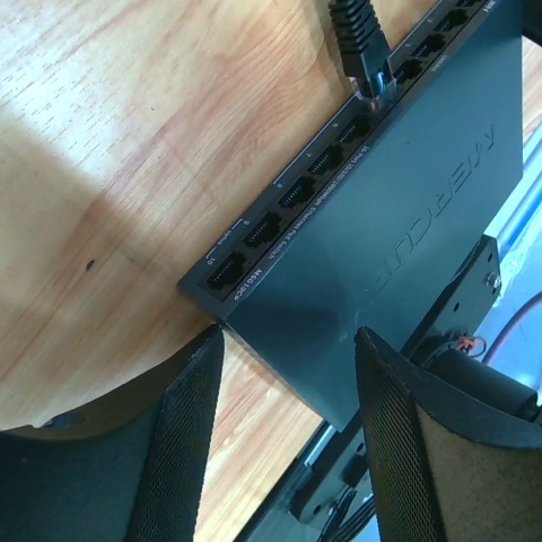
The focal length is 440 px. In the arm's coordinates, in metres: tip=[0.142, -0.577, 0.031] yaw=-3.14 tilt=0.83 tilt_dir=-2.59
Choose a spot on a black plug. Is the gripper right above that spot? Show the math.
Black plug: at (365, 50)
Where the gripper would land: (287, 334)
Error right in the image ≈ 0.032 m
Error up in the image ≈ 0.087 m
Image right, in the arm's axes = (cos(yaw), sin(yaw)) = (cos(-3.14), sin(-3.14)) = (-1.000, -0.002)
Image up, in the arm's axes = (-sin(yaw), cos(yaw)) = (0.002, -1.000)
Move = error right · image right + error up · image up = 0.032 · (-1.000, -0.002) + 0.087 · (0.002, -1.000) = (-0.032, -0.087) m
Goal = tip + move = (0.142, -0.577) + (-0.032, -0.087) = (0.110, -0.664) m
Distance to move = √((-0.032)² + (-0.087)²) = 0.093 m
Lined up (within 0.02 m)? 0.093 ≥ 0.02, so no
